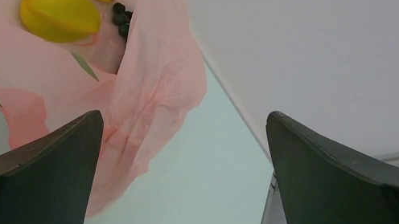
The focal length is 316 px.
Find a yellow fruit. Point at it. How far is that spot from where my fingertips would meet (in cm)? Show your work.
Where the fingertips would meet: pixel (183, 117), depth ≈ 14.9 cm
Yellow fruit: pixel (59, 14), depth ≈ 33.7 cm
Ahead = object depth - fingertip depth = 33.7 - 14.9 = 18.8 cm
Right of the fingertips ≈ -13.5 cm
Down from the fingertips ≈ -9.1 cm
Straight-line distance = √(ahead² + right² + down²) = √(18.8² + (-13.5)² + (-9.1)²) = 24.9 cm
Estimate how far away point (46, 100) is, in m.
0.236
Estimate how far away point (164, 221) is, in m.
0.408
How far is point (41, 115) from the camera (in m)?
0.231
